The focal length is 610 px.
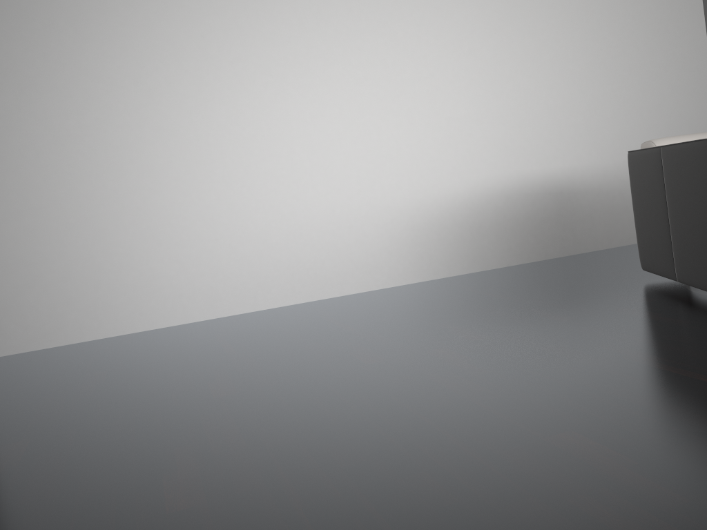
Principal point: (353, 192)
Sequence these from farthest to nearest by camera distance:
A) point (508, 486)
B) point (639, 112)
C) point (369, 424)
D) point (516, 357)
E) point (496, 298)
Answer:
point (639, 112), point (496, 298), point (516, 357), point (369, 424), point (508, 486)

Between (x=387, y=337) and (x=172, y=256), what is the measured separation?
145 centimetres

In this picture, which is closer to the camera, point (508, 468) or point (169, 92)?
point (508, 468)

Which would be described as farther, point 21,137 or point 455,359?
point 21,137

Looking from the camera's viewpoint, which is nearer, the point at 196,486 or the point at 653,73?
the point at 196,486

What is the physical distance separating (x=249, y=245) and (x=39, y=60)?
4.86 ft

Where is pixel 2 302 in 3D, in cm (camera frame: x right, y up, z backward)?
(-178, -56, -308)

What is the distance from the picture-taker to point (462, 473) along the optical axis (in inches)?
49.9

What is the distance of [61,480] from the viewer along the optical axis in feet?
4.82

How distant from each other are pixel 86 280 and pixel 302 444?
2.13 metres

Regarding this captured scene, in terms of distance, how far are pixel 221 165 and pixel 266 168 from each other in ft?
0.84

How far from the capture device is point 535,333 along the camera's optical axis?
2.30 m

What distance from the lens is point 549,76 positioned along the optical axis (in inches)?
168

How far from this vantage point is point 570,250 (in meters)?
4.28

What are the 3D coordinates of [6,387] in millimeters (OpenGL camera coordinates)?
(-1388, -782, -2433)

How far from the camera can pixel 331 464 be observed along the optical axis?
1.39m

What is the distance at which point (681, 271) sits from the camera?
8.65 feet

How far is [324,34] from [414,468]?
9.49ft

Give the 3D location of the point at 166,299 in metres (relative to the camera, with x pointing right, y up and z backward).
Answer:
(-1.03, -0.59, -3.35)

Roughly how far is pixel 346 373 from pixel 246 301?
1540 mm

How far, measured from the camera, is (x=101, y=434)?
1761 millimetres

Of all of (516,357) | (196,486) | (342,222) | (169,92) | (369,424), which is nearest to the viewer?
(196,486)

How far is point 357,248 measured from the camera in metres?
3.74
